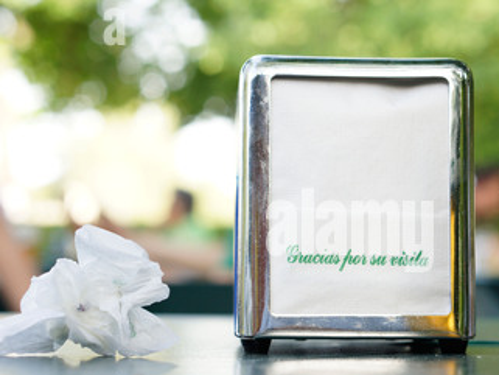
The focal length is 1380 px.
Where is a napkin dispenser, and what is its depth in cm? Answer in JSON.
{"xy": [353, 199], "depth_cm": 58.5}
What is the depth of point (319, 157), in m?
0.589
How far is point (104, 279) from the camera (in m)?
0.570
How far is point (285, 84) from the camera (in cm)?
59.4
